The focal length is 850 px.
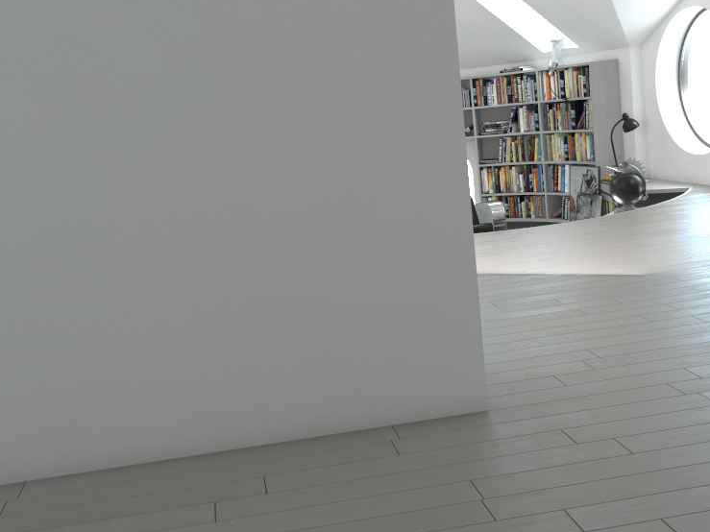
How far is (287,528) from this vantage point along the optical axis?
2.45m

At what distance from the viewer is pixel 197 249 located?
2.91 m

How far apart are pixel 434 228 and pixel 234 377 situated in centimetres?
88

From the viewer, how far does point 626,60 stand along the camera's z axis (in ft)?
31.3

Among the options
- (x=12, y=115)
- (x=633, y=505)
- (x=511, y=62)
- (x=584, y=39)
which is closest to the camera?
(x=633, y=505)

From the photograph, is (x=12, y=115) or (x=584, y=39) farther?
(x=584, y=39)

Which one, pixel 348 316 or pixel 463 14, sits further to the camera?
pixel 463 14

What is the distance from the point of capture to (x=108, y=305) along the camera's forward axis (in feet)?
9.48

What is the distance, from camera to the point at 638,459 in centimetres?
268

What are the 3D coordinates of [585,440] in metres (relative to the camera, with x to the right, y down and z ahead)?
(0.75, 0.57, 2.85)

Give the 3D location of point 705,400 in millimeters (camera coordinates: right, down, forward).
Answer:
(1235, 473, 3086)

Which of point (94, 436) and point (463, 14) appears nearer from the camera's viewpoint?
point (94, 436)

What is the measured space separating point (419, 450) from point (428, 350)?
39 cm

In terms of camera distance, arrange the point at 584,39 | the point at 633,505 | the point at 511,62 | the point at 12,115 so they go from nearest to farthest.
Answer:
the point at 633,505 < the point at 12,115 < the point at 584,39 < the point at 511,62

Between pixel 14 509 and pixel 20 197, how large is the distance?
3.30 feet

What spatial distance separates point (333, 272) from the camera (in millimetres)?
3003

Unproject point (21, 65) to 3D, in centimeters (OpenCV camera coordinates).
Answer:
(-109, -65, 271)

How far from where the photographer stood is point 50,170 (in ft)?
9.13

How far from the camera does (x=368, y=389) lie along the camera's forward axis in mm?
3097

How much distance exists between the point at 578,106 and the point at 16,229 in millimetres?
8525

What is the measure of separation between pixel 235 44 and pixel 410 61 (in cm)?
60

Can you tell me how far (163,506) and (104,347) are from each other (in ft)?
1.95

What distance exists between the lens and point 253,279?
116 inches
